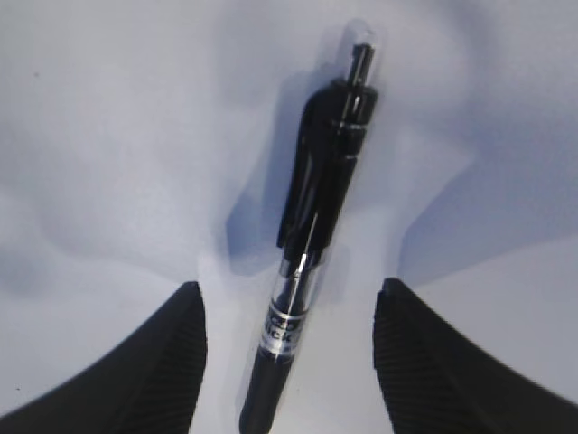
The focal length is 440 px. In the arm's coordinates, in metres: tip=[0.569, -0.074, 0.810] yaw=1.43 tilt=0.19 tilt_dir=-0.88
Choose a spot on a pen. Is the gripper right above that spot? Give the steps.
Pen: pixel (312, 235)
Going straight down, the gripper lands at: (287, 281)
Error right in the image ≈ 0.007 m
Error up in the image ≈ 0.015 m
Image right, in the arm's axes = (cos(yaw), sin(yaw)) = (cos(1.43), sin(1.43)) = (0.140, 0.990)
Image up, in the arm's axes = (-sin(yaw), cos(yaw)) = (-0.990, 0.140)
Move = error right × image right + error up × image up = 0.007 × (0.140, 0.990) + 0.015 × (-0.990, 0.140) = (-0.014, 0.009) m
New position = tip + move = (0.569, -0.074) + (-0.014, 0.009) = (0.555, -0.065) m
Length of the move = √((-0.014)² + 0.009²) = 0.017 m
Lined up (within 0.02 m)? 0.017 < 0.02, so yes
